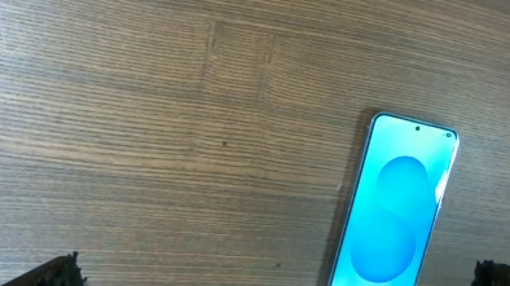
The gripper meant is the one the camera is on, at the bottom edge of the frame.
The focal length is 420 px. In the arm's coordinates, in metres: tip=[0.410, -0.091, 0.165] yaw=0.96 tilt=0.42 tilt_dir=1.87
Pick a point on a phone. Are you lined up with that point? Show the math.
Phone: at (410, 148)
Spot straight below the gripper: (211, 152)
Offset right in the picture ≈ 0.137 m
Offset up in the picture ≈ 0.000 m
Picture right, in the arm's axes = (cos(yaw), sin(yaw)) = (cos(0.96), sin(0.96)) = (0.574, 0.819)
Picture up, in the arm's axes = (-sin(yaw), cos(yaw)) = (-0.819, 0.574)
Move = offset right * picture right + offset up * picture up = 0.137 * (0.574, 0.819) + 0.000 * (-0.819, 0.574) = (0.079, 0.112) m
Target = tip + move = (0.410, -0.091) + (0.079, 0.112) = (0.489, 0.021) m
Length of the move = sqrt(0.079^2 + 0.112^2) = 0.137 m
Lined up (within 0.02 m)? 0.137 >= 0.02, so no
